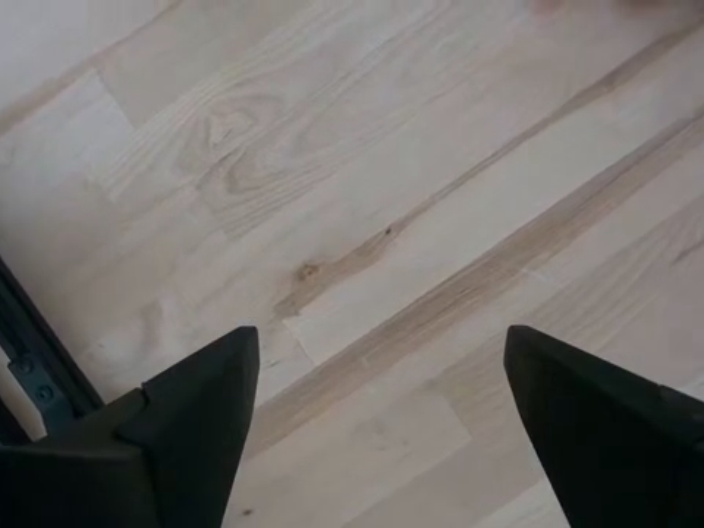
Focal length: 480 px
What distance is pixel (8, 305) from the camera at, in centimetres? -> 28.3 cm
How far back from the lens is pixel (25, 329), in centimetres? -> 28.4 cm
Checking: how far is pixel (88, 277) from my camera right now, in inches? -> 11.8 in
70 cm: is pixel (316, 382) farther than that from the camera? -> no
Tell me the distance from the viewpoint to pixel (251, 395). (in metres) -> 0.099 m
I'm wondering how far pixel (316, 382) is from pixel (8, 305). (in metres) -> 0.194 m
